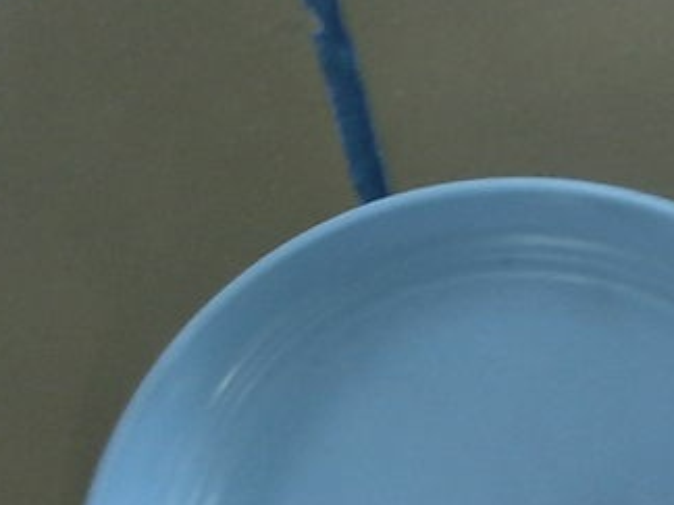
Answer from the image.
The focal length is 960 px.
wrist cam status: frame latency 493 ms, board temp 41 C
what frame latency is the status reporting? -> The reported frame latency is 493 ms.
Range to point x=541, y=119 in centimeters? Digits only. -> 22.3
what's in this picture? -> A close-up of part of a round, light blue plate on a dull brownish-grey surface, with a darker blue strip running from the top of the frame to the plate's rim.
How far from the plate at x=566, y=366 is point x=63, y=489 in centimeters? Digits only. -> 13.2
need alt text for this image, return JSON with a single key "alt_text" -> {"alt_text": "Part of a light blue plate on a brownish-grey surface, with a dark blue strip meeting its rim"}
Which sits closer to the camera, the plate at x=566, y=366 or point x=163, y=319, in this frame? -> plate at x=566, y=366
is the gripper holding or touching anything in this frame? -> No gripper fingers are visible here, and nothing is seen being held.
